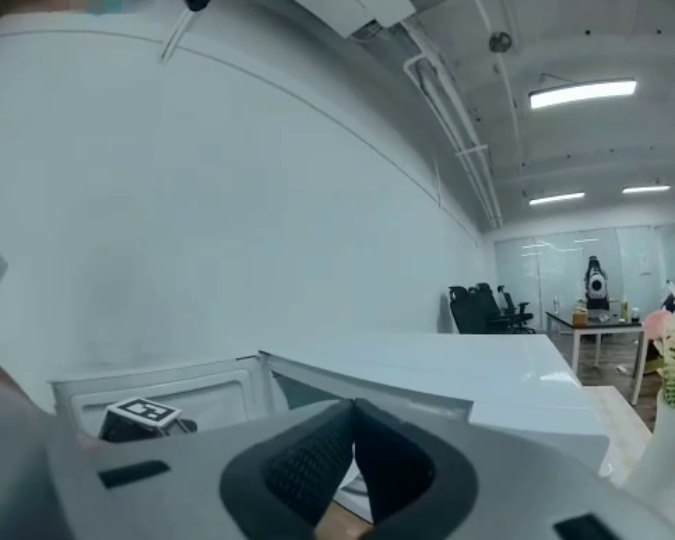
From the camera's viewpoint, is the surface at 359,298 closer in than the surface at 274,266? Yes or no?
No
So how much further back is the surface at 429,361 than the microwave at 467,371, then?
~4.8cm
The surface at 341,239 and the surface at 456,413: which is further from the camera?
The surface at 341,239
